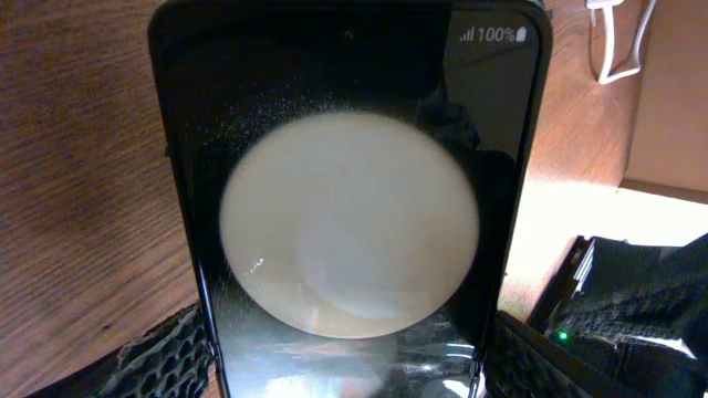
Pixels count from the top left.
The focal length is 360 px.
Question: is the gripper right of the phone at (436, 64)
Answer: no

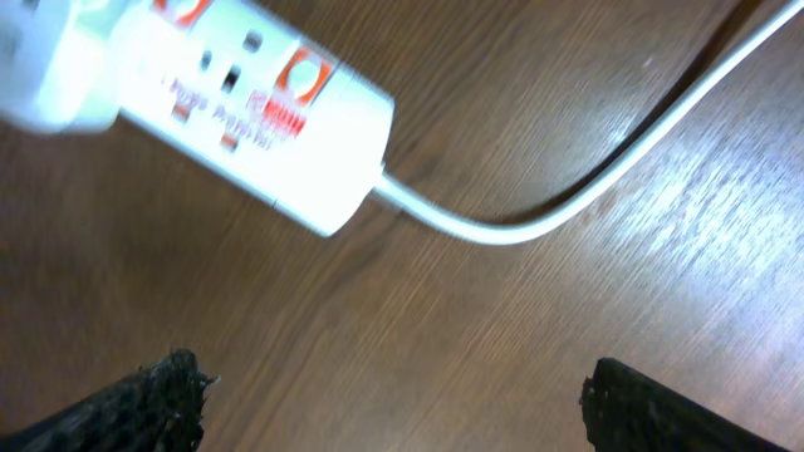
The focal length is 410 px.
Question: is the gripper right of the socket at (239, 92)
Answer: yes

